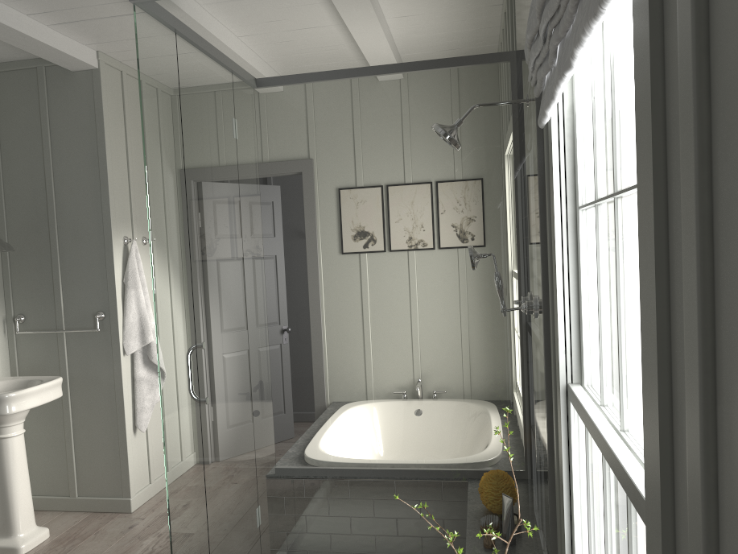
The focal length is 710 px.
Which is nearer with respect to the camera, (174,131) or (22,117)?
(174,131)

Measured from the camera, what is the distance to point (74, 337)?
426 centimetres

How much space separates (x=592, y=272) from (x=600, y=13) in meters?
0.75

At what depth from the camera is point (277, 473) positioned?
2163 mm

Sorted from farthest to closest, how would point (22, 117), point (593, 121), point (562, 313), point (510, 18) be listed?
point (22, 117), point (510, 18), point (562, 313), point (593, 121)

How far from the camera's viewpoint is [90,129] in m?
4.19

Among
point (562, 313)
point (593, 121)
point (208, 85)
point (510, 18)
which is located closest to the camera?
point (593, 121)

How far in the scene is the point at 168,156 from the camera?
2.17m

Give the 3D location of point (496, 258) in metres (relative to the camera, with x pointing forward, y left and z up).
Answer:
(2.04, -0.36, 0.05)

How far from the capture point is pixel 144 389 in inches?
172

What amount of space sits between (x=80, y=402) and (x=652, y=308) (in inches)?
162

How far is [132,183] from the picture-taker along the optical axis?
14.7 ft

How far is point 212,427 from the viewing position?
2188 millimetres

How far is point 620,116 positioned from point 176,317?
146 cm

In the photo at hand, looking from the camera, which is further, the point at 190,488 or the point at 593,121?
the point at 190,488

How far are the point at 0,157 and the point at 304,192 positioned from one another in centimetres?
304

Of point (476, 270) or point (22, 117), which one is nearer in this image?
point (476, 270)

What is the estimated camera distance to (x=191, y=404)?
219 cm

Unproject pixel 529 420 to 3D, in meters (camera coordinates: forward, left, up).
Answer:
(2.04, -0.45, -0.41)

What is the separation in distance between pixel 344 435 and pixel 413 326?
0.39m

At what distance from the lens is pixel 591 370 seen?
5.42 feet

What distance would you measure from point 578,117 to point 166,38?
1246 mm

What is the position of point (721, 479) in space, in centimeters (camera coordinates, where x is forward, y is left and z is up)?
(63, -30, -17)
